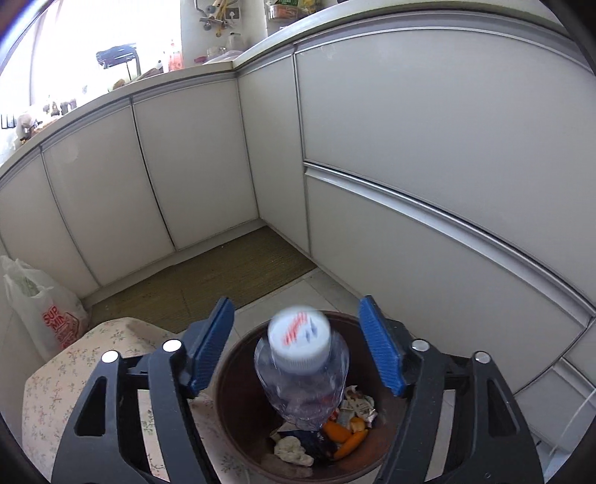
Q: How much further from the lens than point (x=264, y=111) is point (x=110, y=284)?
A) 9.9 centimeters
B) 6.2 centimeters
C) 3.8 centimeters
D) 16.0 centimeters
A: A) 9.9 centimeters
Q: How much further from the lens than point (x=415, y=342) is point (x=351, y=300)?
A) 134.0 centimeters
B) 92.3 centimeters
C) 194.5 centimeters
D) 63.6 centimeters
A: D) 63.6 centimeters
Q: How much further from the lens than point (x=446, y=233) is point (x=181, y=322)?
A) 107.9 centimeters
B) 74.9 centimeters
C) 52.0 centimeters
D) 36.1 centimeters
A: D) 36.1 centimeters
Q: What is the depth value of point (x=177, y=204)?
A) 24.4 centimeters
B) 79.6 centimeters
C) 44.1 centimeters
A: B) 79.6 centimeters
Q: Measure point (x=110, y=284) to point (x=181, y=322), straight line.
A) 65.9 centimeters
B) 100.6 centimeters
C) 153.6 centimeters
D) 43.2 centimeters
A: D) 43.2 centimeters
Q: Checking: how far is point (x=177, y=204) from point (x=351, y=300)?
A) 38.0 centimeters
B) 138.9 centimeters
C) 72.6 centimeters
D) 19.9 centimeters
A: C) 72.6 centimeters
